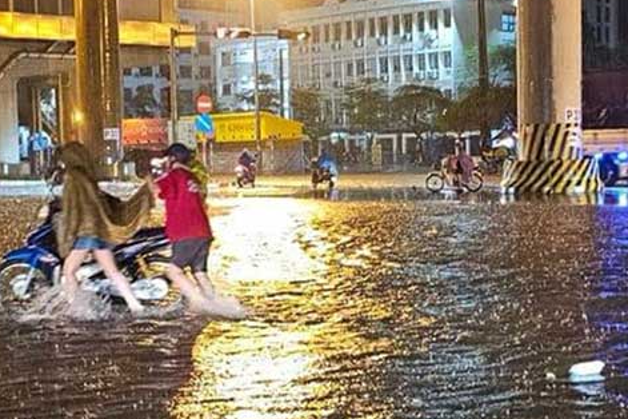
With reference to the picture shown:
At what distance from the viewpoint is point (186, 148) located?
9979 mm

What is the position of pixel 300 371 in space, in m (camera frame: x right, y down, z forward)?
(-0.09, 1.05, 7.69)

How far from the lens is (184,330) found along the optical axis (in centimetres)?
953

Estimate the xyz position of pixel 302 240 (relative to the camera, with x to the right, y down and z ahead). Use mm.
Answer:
(-184, 467, 17706)

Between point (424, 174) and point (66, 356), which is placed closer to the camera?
point (66, 356)

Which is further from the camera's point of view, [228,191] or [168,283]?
[228,191]

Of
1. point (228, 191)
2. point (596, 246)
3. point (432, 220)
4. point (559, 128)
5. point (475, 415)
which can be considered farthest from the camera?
point (228, 191)

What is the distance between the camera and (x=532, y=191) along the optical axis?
29.5 meters

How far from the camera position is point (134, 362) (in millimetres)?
8152

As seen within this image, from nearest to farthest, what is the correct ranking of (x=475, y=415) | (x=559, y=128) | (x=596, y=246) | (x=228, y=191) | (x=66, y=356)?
(x=475, y=415)
(x=66, y=356)
(x=596, y=246)
(x=559, y=128)
(x=228, y=191)

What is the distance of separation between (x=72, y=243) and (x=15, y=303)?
57.5 inches

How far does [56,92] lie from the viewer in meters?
67.6

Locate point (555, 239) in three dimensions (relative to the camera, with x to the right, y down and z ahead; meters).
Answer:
(3.40, 0.43, 17.22)

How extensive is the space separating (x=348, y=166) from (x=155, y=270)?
62398 mm

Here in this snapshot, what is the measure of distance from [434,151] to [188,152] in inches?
2781

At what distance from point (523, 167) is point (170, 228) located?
818 inches

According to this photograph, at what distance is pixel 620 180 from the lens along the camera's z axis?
35.3 m

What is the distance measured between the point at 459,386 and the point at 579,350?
5.02 feet

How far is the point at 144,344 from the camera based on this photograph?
8.88 meters

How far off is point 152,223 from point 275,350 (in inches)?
535

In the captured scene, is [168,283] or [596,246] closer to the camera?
[168,283]

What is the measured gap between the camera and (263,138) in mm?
55369

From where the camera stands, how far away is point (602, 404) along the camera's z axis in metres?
6.72
